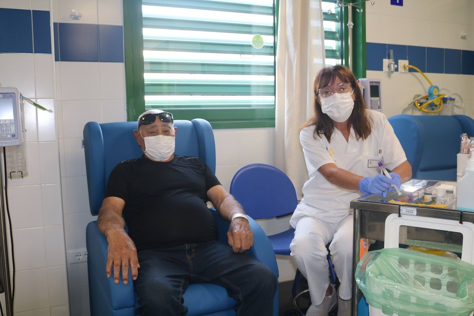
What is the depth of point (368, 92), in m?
3.119
